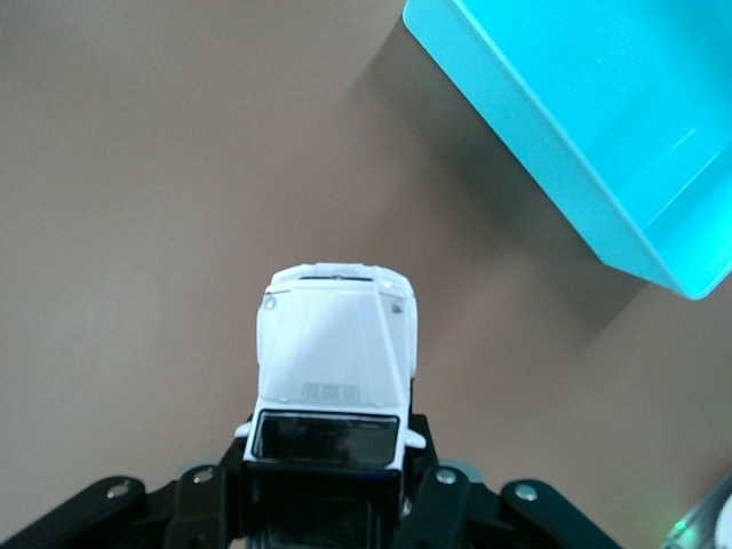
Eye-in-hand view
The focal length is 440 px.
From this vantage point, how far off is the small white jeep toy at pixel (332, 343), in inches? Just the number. 5.5
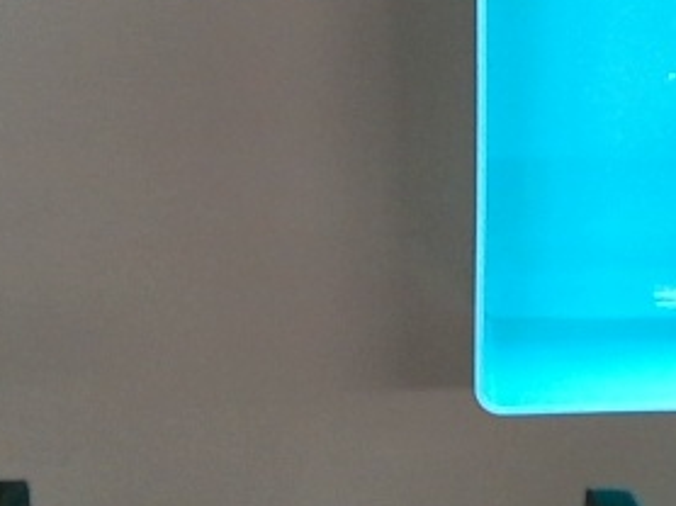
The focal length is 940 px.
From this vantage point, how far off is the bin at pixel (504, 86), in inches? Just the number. 21.5
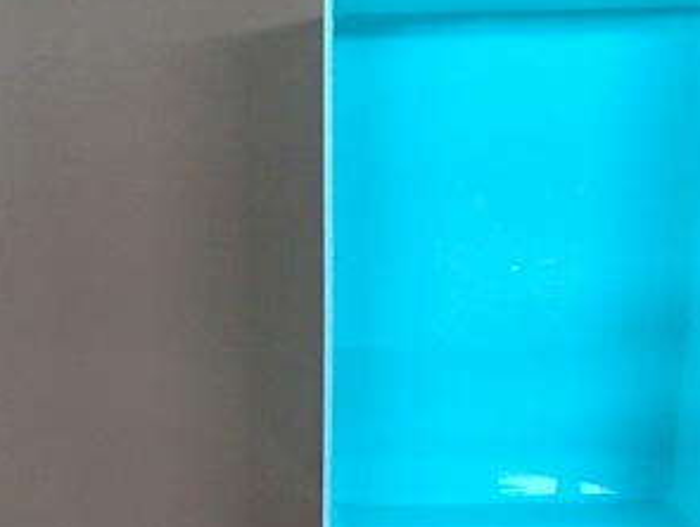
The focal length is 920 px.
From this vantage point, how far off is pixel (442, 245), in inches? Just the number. 22.3
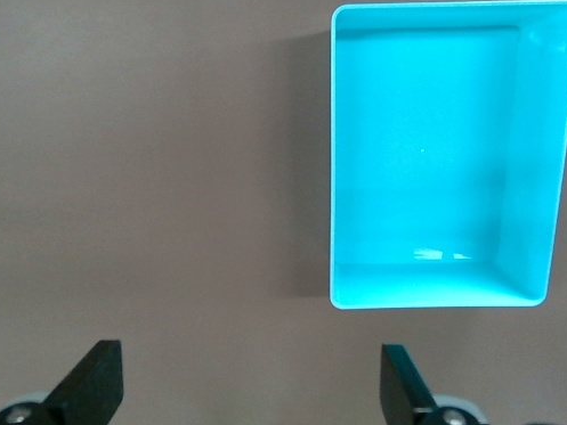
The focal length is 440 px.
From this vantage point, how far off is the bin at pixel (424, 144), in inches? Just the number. 21.6
